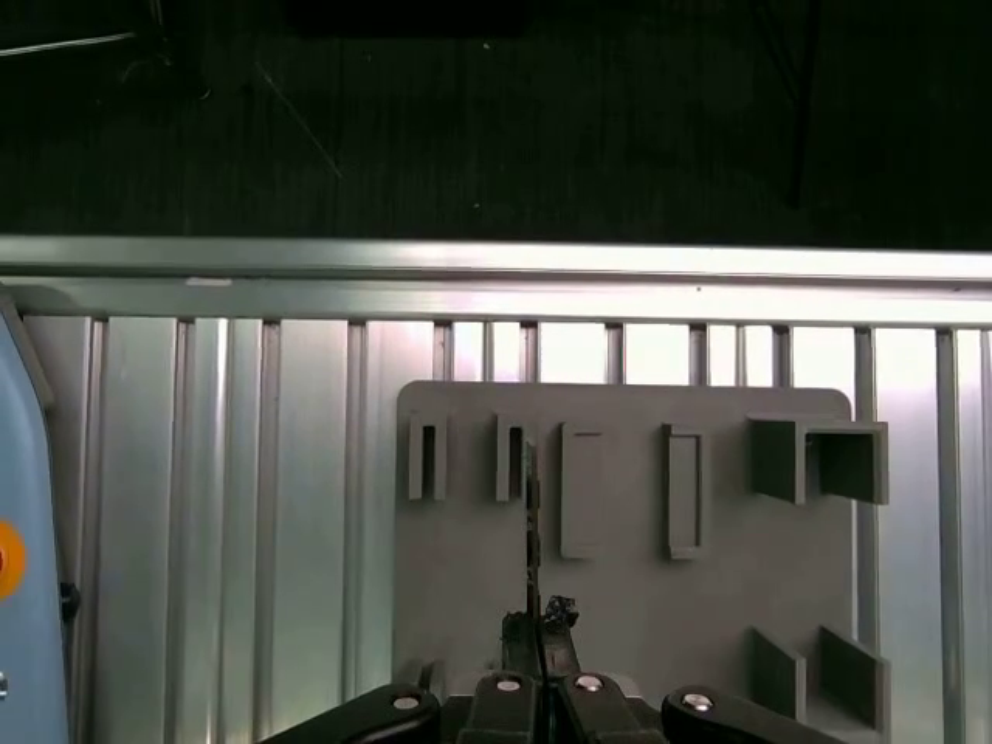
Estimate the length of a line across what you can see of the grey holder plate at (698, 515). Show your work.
Real size ≈ 20.7 cm
Opposite edges: (395, 555), (851, 563)
Apparent size = √((851 − 395)² + (563 − 555)²) = 456 px
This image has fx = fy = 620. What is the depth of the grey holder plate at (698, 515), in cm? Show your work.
Depth = focal length × real size ÷ apparent size = 620 × 20.7 ÷ 456 = 28.1 cm
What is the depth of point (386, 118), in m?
1.08
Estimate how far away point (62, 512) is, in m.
0.27
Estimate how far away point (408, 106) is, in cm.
108.5
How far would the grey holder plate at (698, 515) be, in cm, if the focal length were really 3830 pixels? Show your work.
Depth = focal length × real size ÷ apparent size = 3830 × 20.7 ÷ 456 = 173.9 cm
